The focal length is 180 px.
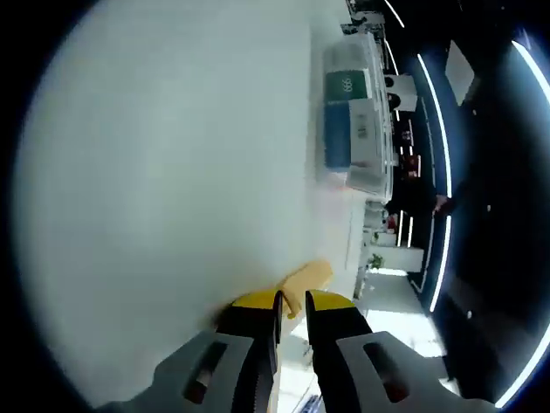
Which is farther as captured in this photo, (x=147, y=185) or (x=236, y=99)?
(x=236, y=99)

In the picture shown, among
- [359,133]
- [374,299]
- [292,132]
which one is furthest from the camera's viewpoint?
[374,299]

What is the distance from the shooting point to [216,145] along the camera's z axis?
0.076 m

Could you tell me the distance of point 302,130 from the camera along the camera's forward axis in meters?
0.152

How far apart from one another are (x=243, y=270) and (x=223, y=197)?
4.2cm

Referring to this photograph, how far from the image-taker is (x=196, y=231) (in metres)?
0.070

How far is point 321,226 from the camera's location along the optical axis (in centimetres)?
21.8

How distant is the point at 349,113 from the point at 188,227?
0.643 ft

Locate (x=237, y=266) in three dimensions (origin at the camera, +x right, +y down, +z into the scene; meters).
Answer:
(-0.020, 0.032, 0.093)

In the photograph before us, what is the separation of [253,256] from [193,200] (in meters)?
0.052

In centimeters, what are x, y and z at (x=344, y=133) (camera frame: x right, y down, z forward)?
(7.5, -8.2, 18.3)

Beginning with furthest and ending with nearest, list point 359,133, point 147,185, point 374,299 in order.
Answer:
point 374,299 → point 359,133 → point 147,185

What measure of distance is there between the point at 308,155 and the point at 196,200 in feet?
0.411

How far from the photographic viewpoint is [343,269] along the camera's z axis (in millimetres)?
428

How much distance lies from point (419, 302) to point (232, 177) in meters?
5.484

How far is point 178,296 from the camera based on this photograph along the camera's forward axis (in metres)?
0.061

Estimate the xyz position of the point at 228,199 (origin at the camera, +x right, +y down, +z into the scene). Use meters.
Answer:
(-0.022, -0.003, 0.085)

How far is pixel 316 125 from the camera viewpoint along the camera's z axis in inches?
7.07

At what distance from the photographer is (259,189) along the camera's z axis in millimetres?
106

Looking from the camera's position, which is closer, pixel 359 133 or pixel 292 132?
pixel 292 132

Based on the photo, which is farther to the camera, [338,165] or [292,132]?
[338,165]

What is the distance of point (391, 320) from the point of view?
2888 mm

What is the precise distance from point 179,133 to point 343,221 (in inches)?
13.56
